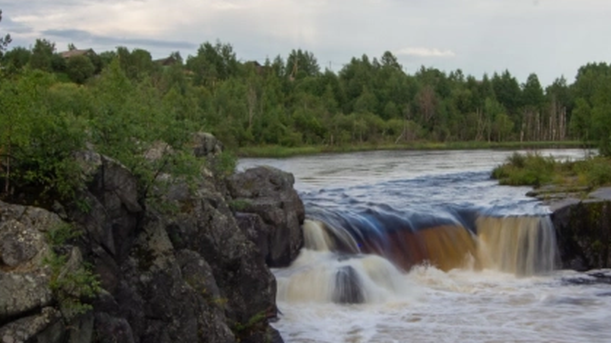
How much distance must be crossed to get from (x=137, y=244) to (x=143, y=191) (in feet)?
3.60

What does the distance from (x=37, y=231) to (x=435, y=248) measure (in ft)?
52.0

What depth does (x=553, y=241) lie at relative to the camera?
84.5ft

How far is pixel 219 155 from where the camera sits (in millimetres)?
22925

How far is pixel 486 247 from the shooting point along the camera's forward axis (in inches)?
1015

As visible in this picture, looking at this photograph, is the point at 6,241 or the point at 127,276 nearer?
the point at 6,241

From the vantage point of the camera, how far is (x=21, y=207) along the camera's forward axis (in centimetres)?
1240

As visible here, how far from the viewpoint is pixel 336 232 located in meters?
24.0

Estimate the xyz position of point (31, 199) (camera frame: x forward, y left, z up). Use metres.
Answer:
(12.97, 4.50, -0.46)

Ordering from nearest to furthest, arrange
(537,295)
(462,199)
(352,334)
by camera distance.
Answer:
(352,334)
(537,295)
(462,199)

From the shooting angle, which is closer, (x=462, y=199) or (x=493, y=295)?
(x=493, y=295)

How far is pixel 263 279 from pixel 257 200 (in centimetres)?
572

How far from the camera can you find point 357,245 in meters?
24.1

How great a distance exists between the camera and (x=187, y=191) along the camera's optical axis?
17.3m

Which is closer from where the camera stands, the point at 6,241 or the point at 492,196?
the point at 6,241

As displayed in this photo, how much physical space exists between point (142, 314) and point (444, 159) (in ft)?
179

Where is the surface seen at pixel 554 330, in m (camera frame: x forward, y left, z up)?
(17.82, -5.85, -3.73)

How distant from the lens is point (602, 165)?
3038 centimetres

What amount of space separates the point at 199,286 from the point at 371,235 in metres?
10.5

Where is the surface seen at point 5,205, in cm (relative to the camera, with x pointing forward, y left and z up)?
(1236, 470, -53)

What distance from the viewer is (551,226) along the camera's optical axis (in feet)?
85.5

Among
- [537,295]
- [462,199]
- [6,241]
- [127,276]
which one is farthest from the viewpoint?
[462,199]

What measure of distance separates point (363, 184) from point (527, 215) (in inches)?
547
